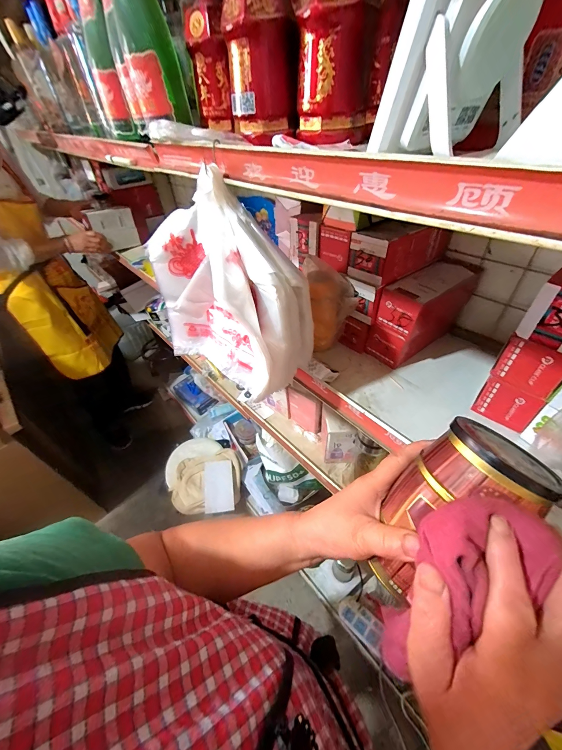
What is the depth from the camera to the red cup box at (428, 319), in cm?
52.4
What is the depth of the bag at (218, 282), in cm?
40.2
